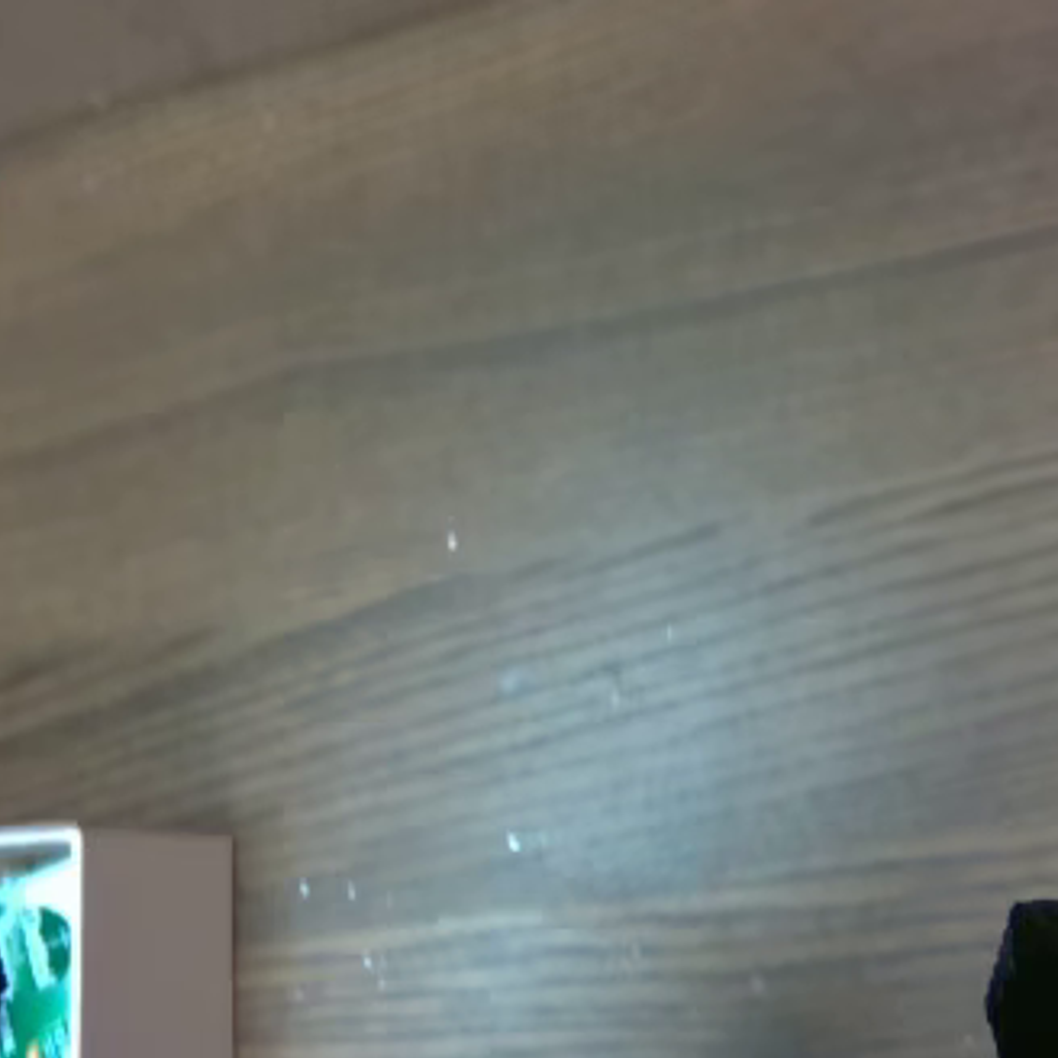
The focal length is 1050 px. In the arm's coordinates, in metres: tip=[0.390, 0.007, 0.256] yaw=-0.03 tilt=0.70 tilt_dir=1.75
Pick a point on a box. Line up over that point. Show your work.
Box: pixel (143, 1049)
Where the gripper would land: (618, 878)
Error right in the picture ≈ -0.133 m
Error up in the picture ≈ -0.048 m
Picture right, in the arm's axes = (cos(yaw), sin(yaw)) = (cos(-0.03), sin(-0.03)) = (1.000, -0.030)
Picture up, in the arm's axes = (-sin(yaw), cos(yaw)) = (0.030, 1.000)
Move = error right * picture right + error up * picture up = -0.133 * (1.000, -0.030) + (-0.048) * (0.030, 1.000) = (-0.134, -0.044) m
Goal = tip + move = (0.390, 0.007) + (-0.134, -0.044) = (0.256, -0.037) m
Distance to move = sqrt((-0.134)^2 + (-0.044)^2) = 0.141 m
Lined up already (within 0.02 m)? 0.141 >= 0.02, so no
